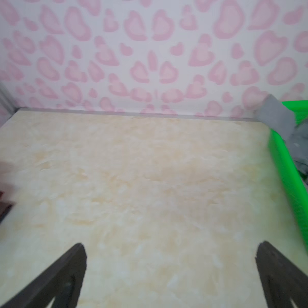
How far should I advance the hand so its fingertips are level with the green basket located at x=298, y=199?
approximately 17.1 cm
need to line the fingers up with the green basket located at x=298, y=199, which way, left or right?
right
